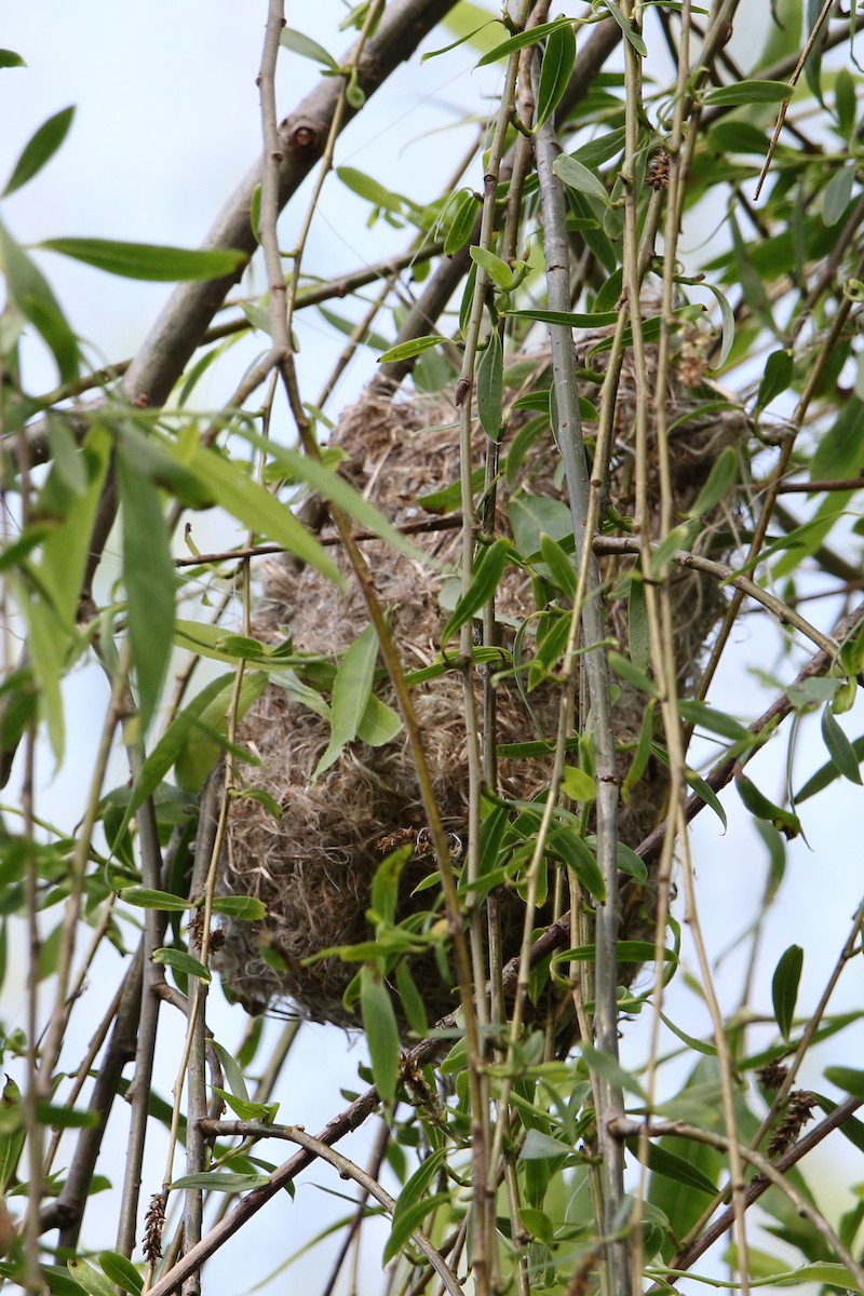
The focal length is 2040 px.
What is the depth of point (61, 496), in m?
0.42
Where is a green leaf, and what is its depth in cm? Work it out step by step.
Position in the image: (145, 582)
Opposite edges: (119, 445), (145, 730)
Apparent size = √((145 - 119)² + (730 - 445)²) = 286 px
Real size ≈ 6.0 cm
Depth = focal length × real size / apparent size = 2040 × 6.0 / 286 = 42.8 cm
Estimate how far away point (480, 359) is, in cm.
61.9
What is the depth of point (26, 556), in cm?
41.9
